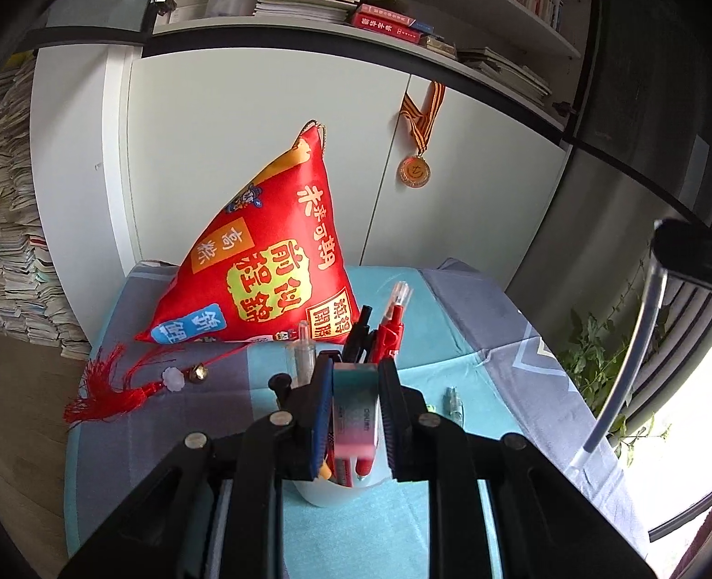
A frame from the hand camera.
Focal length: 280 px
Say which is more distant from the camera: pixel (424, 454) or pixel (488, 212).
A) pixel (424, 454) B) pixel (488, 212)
B

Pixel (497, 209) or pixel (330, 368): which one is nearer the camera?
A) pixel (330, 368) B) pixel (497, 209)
A

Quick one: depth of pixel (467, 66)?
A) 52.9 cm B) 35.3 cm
A

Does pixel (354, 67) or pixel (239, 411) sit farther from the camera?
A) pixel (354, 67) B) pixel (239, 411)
A

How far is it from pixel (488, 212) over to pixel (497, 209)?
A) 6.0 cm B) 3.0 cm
B

